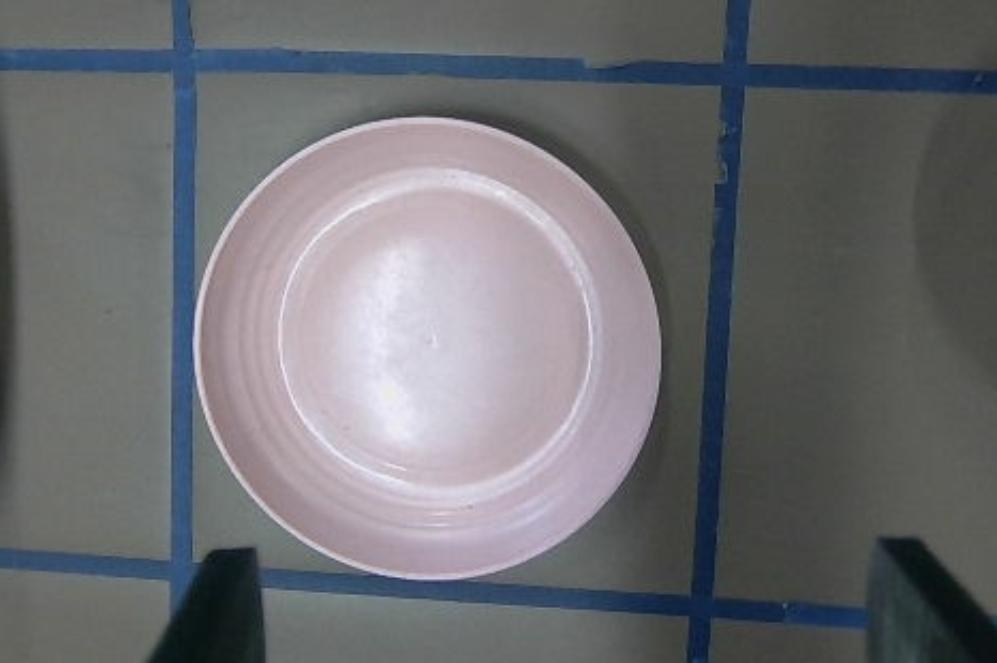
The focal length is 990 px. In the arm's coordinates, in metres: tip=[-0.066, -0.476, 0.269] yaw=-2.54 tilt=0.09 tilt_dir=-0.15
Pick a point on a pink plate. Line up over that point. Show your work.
Pink plate: at (428, 328)
Going straight down, the gripper lands at: (554, 301)
Error right in the picture ≈ -0.058 m
Error up in the picture ≈ -0.011 m
Picture right, in the arm's axes = (cos(yaw), sin(yaw)) = (cos(-2.54), sin(-2.54)) = (-0.824, -0.566)
Picture up, in the arm's axes = (-sin(yaw), cos(yaw)) = (0.566, -0.824)
Move = error right × picture right + error up × picture up = -0.058 × (-0.824, -0.566) + (-0.011) × (0.566, -0.824) = (0.042, 0.042) m
New position = tip + move = (-0.066, -0.476) + (0.042, 0.042) = (-0.024, -0.434) m
Distance to move = √(0.042² + 0.042²) = 0.059 m
Lined up before the move (within 0.02 m)? 0.059 ≥ 0.02, so no
